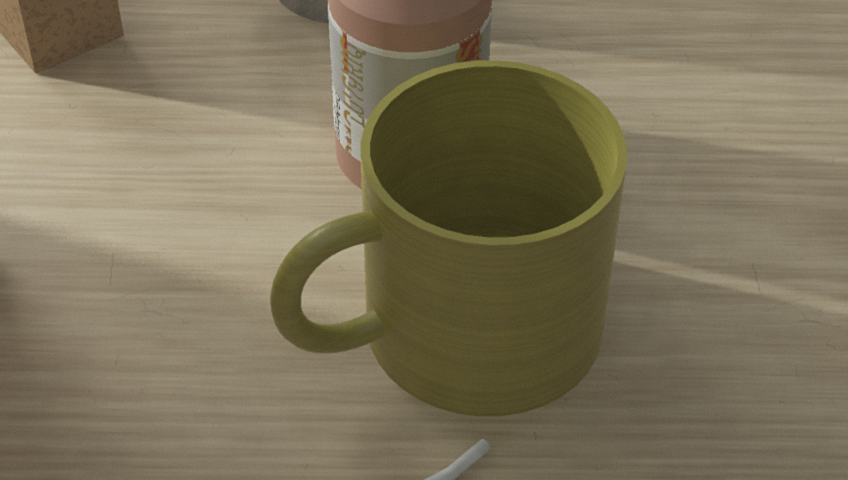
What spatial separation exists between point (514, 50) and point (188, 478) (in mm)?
245

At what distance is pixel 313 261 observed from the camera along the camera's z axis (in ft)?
1.59

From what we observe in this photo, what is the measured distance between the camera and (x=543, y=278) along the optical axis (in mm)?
482

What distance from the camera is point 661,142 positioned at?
62.2cm

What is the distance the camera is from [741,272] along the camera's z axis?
575mm

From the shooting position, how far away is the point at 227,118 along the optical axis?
0.63 meters

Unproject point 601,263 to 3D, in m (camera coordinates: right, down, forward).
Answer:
(0.057, 0.008, 0.501)

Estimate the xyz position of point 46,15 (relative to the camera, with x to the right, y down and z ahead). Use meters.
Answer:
(-0.152, -0.091, 0.632)

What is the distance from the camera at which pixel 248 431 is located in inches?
20.68

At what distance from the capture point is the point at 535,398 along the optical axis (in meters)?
0.53

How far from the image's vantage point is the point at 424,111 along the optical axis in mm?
528

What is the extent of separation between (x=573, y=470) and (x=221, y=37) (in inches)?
10.18

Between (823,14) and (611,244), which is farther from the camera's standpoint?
(823,14)

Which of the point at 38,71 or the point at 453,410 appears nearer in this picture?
the point at 453,410

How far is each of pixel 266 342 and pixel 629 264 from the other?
136 mm

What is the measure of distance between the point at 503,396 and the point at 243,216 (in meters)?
0.13

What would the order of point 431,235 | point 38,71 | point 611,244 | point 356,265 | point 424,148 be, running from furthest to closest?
point 38,71 → point 356,265 → point 424,148 → point 611,244 → point 431,235
